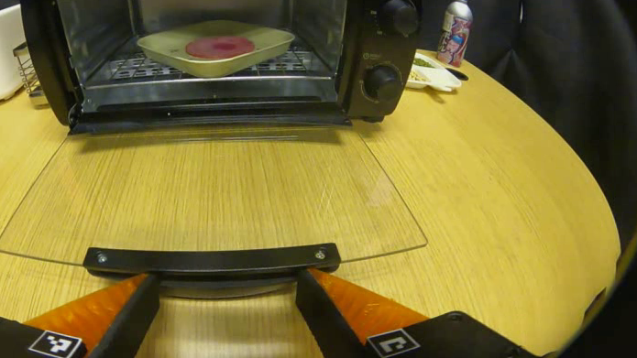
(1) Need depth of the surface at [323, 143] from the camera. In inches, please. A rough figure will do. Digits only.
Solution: 11
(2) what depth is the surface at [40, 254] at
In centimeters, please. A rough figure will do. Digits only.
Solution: 13
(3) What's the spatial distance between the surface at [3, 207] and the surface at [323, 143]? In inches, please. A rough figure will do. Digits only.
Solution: 12
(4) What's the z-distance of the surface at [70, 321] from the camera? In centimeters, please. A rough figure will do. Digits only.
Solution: 7
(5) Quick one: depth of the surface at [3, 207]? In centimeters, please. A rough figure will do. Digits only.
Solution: 14
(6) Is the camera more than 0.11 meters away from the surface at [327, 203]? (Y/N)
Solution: Y.
